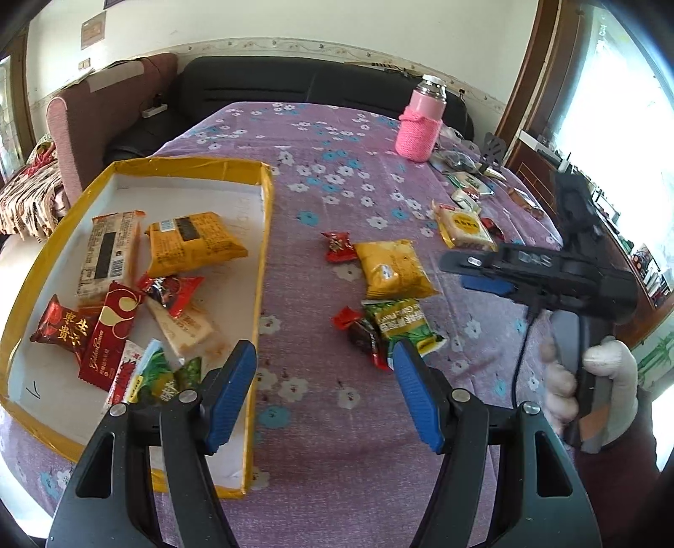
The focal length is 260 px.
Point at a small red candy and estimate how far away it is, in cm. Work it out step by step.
Pixel: (337, 247)
Opposite edges: (338, 232), (342, 263)
Apparent span = sqrt((342 - 338)^2 + (263 - 232)^2) = 31 px
True span: about 3.3 cm
Depth = focal length * true span / apparent span = 260 * 3.3 / 31 = 27.7 cm
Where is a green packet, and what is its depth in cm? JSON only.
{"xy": [400, 325], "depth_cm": 19.9}
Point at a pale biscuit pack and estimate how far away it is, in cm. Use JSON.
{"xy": [464, 226], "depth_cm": 31.9}
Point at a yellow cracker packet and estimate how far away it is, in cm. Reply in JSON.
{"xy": [392, 270], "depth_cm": 23.1}
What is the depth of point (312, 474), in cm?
13.3
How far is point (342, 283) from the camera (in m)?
0.24
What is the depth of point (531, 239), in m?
0.39
